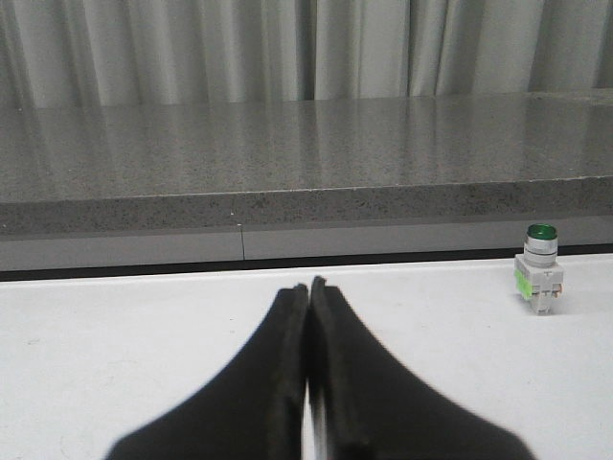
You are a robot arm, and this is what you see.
Seen from the camera, of the point at (364, 260) and the green-capped white push-button switch at pixel (538, 270) the further one is the point at (364, 260).
The point at (425, 19) lies at roughly 1.022 m from the camera.
Seen from the camera, the point at (338, 201) lies at a depth of 0.510 m.
From the viewpoint of this photo, the point at (593, 17) is 1.071 m away.
The camera sees the point at (422, 406) at a depth of 0.067 m.
Of the point at (417, 424) and the point at (425, 328), the camera is farther from the point at (425, 328).
As the crow flies, the green-capped white push-button switch at pixel (538, 270) to the point at (417, 424) is 0.416 m.
